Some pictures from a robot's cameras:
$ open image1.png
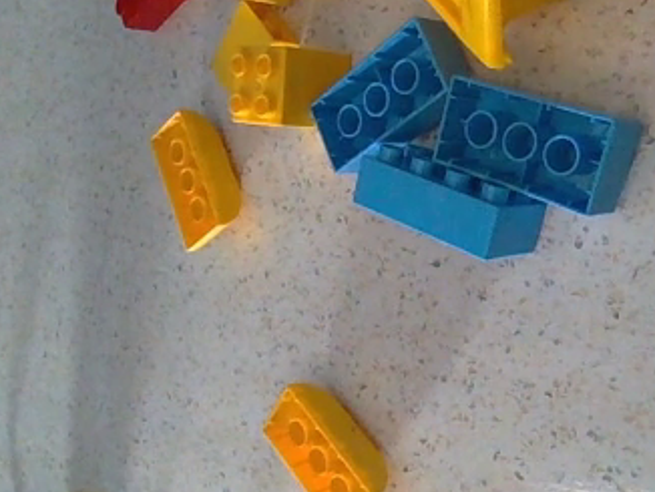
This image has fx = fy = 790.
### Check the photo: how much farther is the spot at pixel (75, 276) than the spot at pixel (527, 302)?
242 mm

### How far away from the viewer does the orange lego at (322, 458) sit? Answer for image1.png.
340 mm

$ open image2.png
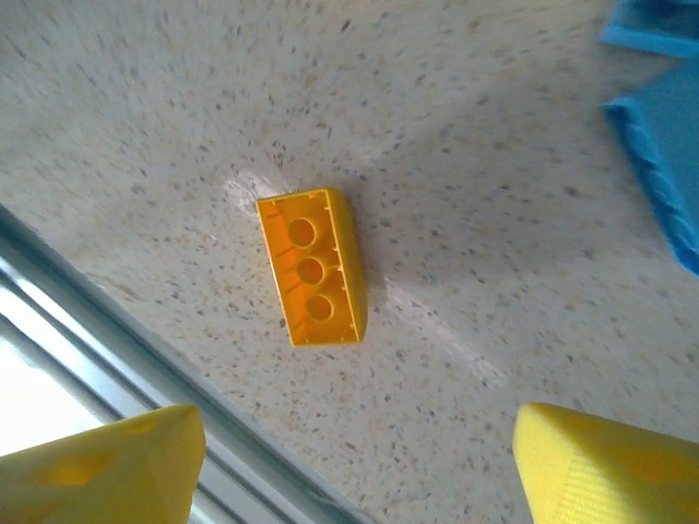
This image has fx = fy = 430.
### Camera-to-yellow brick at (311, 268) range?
172 mm

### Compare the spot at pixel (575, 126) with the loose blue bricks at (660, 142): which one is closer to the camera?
the loose blue bricks at (660, 142)

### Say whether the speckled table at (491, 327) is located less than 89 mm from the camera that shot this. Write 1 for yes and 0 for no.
0

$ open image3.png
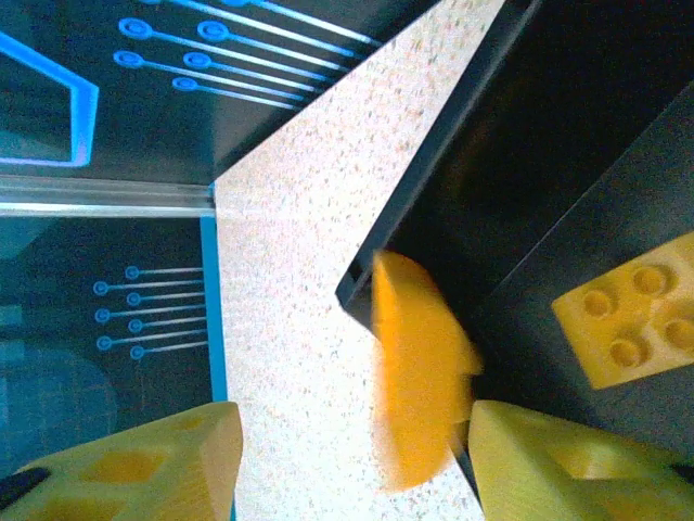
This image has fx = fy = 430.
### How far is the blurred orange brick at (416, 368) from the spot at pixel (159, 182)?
559 mm

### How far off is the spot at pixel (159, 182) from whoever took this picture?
578 mm

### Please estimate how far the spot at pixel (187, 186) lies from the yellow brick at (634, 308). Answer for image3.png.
579 mm

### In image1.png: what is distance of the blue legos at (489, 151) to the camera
269 mm

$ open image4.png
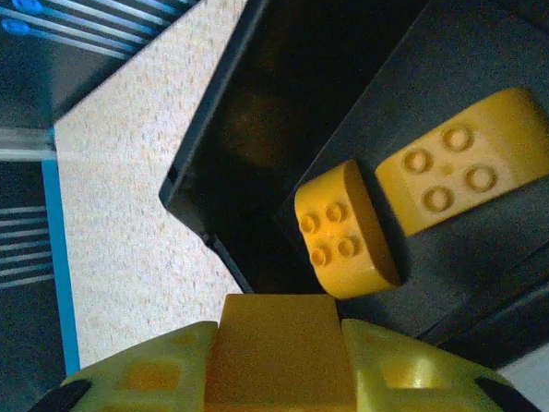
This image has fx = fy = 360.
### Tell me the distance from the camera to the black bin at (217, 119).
137 mm

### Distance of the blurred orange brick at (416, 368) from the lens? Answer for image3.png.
112 mm

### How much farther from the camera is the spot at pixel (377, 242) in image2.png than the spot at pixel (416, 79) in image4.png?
26 mm

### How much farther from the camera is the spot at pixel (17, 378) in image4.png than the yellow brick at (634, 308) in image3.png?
408 mm

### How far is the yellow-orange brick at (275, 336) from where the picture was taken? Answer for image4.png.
82 mm

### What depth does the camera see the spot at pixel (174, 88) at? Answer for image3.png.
312 mm

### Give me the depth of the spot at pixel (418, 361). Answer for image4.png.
69 mm

